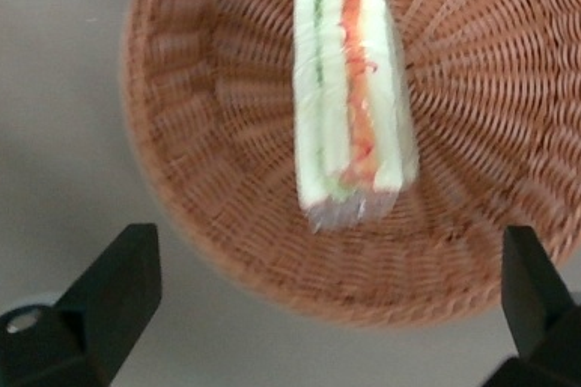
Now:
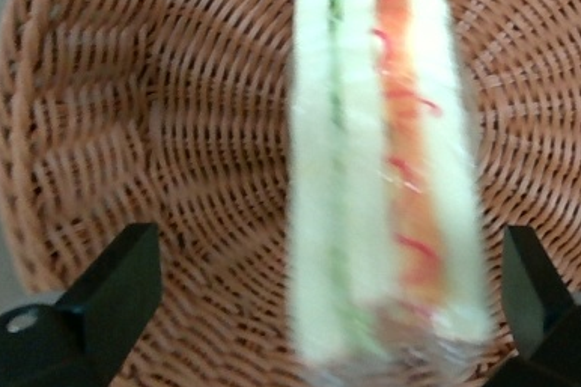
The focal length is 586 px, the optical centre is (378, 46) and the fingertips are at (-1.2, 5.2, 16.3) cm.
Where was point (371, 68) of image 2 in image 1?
[338, 47]
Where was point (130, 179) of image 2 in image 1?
[206, 131]
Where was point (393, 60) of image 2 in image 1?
[351, 41]
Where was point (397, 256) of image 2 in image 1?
[351, 151]
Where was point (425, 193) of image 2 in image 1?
[367, 117]
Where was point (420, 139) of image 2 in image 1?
[366, 87]
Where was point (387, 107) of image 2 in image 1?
[347, 70]
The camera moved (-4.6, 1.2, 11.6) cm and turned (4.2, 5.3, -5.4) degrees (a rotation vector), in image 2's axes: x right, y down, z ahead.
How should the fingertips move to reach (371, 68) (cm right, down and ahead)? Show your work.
In image 1: (338, 47)
Lens distortion: small
Corrected for the turn = (338, 47) rotated by (-4.2, -5.3, 5.4) degrees = (281, 84)
Disparity in x = 281 - 371 = -90 px
Pixels from centre = 281 - 378 = -97 px
Depth = (focal length * move right - pixels from centre * move ahead) / disparity = (586 * (-4.6) - (-97) * 11.6) / (-90) = (-2695.6 - (-1125.2)) / (-90) = -1570.4 / (-90) = 17.4 cm
Right of the camera = (x - centre x) * depth / focal length = (371 - 378) * 17.4 / 586 = -0.2 cm
Down from the camera = (y - centre y) * depth / focal length = (68 - 46) * 17.4 / 586 = 0.7 cm
From the fingertips = (right, down, depth) - fingertips = (-0.2, 0.7, 17.4) - (-1.2, 5.2, 16.3) = (1.0, -4.5, 1.1) cm
Is that point where the fingertips would close? no
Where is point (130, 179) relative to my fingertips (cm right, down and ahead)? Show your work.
In image 1: (206, 131)
Lens distortion: small, but the point shifts too little to triangulate reliably
Depth by eye ≈ 24.2 cm
Right of the camera = (x - centre x) * depth / focal length = (130 - 378) * 24.2 / 586 = -10.2 cm
Down from the camera = (y - centre y) * depth / focal length = (179 - 46) * 24.2 / 586 = 5.5 cm
From the fingertips = (right, down, depth) - fingertips = (-10.2, 5.5, 24.2) - (-1.2, 5.2, 16.3) = (-9.0, 0.3, 7.9) cm
Is that point where the fingertips would close? no
